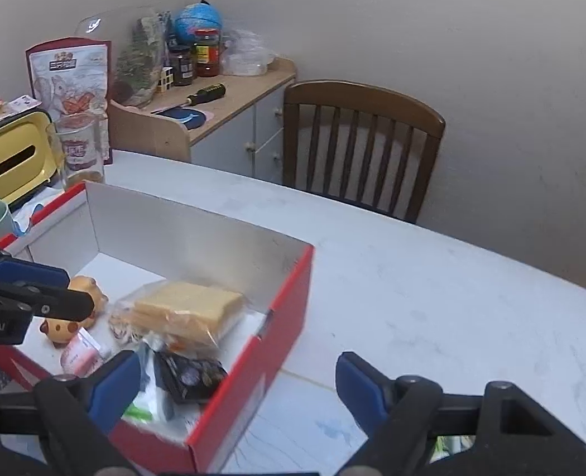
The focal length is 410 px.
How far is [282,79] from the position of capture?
42.82 inches

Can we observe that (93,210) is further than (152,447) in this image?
Yes

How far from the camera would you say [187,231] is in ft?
1.359

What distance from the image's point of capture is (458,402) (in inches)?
3.41

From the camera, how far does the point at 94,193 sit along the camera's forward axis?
437 mm

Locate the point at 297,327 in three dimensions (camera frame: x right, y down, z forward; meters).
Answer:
(0.005, 0.086, 0.392)

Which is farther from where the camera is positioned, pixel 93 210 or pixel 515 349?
pixel 93 210

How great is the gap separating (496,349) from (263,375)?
27.2 cm

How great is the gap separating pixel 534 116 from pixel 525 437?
119.0 centimetres

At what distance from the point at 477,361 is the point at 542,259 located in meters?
1.011

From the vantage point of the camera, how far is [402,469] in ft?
0.197

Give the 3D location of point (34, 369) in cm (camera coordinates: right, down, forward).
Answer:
(-18.4, 9.4, 24.6)

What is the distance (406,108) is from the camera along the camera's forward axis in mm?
1040

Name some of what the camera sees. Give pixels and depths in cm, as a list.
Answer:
- white table (444,282): 50.1 cm
- pink-and-white packet (81,355): 33.1 cm
- black glossy pouch (193,374): 30.8 cm

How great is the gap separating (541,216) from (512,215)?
9.9 cm

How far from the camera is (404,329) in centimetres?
43.5

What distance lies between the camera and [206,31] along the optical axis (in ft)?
3.391

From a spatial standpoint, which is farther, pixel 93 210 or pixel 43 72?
pixel 43 72
